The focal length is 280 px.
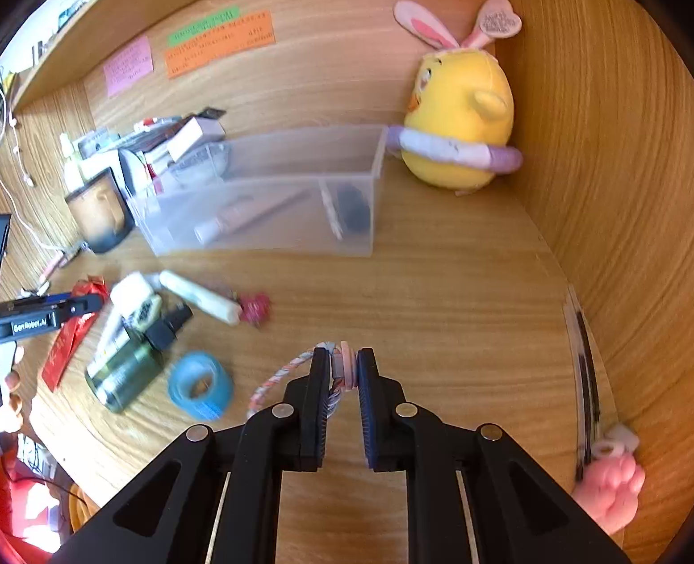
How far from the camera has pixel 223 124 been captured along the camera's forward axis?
0.385 m

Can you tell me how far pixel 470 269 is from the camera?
209 millimetres

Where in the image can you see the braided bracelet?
[278, 378]

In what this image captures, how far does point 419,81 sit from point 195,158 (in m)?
0.301

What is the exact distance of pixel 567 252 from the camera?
18.8cm

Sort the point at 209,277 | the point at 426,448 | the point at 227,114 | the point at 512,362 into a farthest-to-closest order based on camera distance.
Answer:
the point at 227,114 > the point at 209,277 > the point at 512,362 > the point at 426,448

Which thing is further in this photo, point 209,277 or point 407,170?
point 407,170

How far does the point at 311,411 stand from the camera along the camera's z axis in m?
0.074

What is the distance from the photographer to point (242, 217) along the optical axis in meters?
0.220

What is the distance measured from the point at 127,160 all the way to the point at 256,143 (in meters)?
0.215

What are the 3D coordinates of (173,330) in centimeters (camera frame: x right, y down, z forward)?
(-11.9, 3.3, 16.1)

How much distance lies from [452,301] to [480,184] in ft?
0.557

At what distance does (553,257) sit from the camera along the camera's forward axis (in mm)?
210

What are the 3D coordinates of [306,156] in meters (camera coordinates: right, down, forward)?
(-0.051, -0.161, 0.327)

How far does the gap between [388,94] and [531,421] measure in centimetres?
42.0

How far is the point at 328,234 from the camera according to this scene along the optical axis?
0.725 feet

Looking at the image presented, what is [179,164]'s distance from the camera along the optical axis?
0.283 meters

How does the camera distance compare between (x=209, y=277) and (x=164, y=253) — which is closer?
(x=209, y=277)
